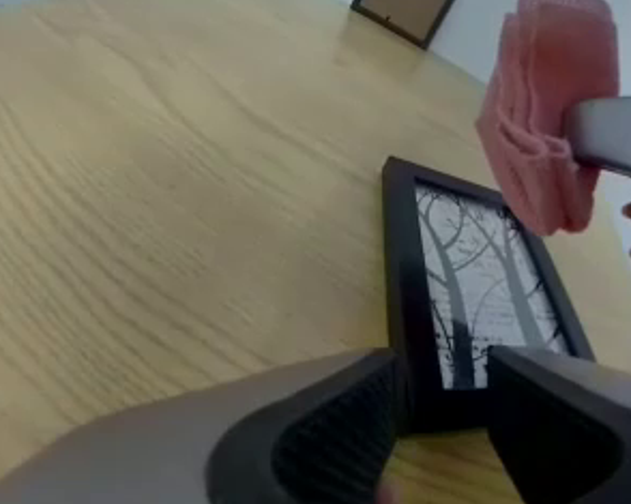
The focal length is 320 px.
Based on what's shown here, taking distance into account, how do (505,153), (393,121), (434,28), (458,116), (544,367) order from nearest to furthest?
(544,367) < (505,153) < (393,121) < (458,116) < (434,28)

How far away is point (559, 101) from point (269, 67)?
23.1cm

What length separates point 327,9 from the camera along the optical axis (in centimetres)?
40.3

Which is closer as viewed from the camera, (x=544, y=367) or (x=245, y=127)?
(x=544, y=367)

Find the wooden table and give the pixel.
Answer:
(71, 215)

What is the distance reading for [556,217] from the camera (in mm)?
100

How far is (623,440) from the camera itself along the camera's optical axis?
0.037 m

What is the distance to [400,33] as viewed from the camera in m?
0.430

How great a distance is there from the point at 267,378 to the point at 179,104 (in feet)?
0.584

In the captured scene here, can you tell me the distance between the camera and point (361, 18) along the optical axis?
1.403 ft

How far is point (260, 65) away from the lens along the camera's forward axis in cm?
25.0

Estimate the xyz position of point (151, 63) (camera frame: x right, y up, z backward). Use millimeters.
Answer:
(-126, 125, -214)

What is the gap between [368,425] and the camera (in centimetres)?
8.8

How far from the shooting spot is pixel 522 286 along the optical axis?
0.158m

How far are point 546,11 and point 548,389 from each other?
130 mm

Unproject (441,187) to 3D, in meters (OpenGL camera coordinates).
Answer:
(0.079, 0.040, -0.194)

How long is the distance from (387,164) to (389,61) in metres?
0.230

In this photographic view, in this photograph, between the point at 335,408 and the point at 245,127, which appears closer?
the point at 335,408
